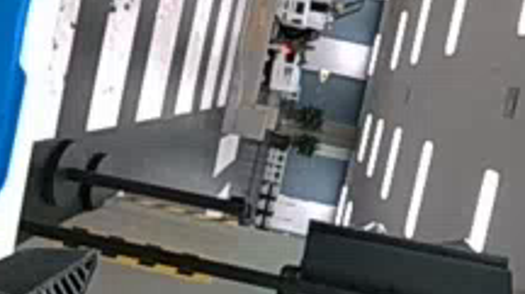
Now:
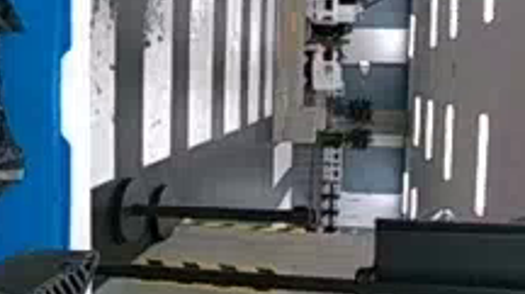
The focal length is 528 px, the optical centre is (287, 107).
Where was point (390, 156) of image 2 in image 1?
[332, 167]
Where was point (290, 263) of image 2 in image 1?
[217, 251]
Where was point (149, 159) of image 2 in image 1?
[94, 125]
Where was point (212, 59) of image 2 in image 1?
[176, 38]
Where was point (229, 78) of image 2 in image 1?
[189, 61]
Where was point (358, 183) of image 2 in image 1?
[297, 188]
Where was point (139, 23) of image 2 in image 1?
out of view
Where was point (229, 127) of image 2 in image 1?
[180, 109]
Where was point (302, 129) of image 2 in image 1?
[252, 125]
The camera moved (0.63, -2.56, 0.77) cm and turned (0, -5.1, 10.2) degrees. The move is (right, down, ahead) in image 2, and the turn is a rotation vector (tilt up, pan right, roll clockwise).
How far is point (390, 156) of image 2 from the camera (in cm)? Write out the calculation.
Same point in image 1: (332, 167)
Lens distortion: small
Corrected for the turn = (332, 167) rotated by (0, 5.1, -10.2) degrees = (390, 155)
Shift in y = 155 - 156 = -1 px, too small to triangulate
Depth ≈ 1139.8 cm
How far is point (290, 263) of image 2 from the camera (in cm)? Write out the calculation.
Same point in image 1: (217, 251)
Lens distortion: small
Corrected for the turn = (217, 251) rotated by (0, 5.1, -10.2) degrees = (291, 256)
Shift in y = 256 - 263 = -7 px, too small to triangulate
Depth ≈ 269.2 cm
